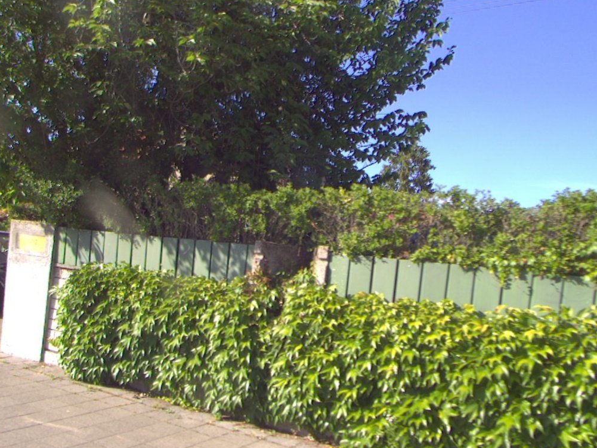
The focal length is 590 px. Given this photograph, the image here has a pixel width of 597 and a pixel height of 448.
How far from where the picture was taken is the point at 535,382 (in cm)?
433

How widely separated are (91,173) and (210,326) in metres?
3.15

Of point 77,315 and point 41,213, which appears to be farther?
point 41,213

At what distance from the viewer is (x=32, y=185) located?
6887 mm

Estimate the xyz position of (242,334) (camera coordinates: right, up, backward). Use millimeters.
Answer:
(-526, -989, -5380)

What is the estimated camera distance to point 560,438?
4.24 metres

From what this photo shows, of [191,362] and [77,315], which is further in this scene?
[77,315]

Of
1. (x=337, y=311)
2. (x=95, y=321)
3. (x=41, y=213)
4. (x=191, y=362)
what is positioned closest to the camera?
(x=337, y=311)

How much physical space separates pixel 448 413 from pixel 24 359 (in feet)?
17.2

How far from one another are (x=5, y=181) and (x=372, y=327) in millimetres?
6253

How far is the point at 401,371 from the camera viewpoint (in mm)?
4746

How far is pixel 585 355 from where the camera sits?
4232mm

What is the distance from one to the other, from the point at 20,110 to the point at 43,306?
227cm

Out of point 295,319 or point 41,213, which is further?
point 41,213

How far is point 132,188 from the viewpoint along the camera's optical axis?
7.25 meters

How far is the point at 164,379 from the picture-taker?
19.0ft

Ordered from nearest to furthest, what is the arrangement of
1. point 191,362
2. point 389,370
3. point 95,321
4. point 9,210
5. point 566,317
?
point 566,317 < point 389,370 < point 191,362 < point 95,321 < point 9,210

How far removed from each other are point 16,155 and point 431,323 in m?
6.17

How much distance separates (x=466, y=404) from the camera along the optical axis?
4498mm

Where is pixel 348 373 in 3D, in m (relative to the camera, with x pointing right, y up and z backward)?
(0.42, -1.23, -4.97)

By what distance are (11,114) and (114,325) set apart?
114 inches

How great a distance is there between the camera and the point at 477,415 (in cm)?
435

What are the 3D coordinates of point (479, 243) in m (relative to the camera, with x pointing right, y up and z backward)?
(1.51, -0.17, -5.13)
